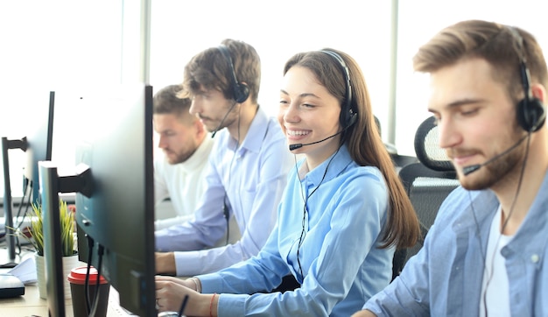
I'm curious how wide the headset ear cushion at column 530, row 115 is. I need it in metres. About 0.05 meters across.
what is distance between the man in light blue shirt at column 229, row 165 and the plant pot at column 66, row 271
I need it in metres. They're about 1.00 meters apart.
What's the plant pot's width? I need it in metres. Around 0.12 meters across.
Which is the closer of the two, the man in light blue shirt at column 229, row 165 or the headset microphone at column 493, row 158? The nearer one is the headset microphone.
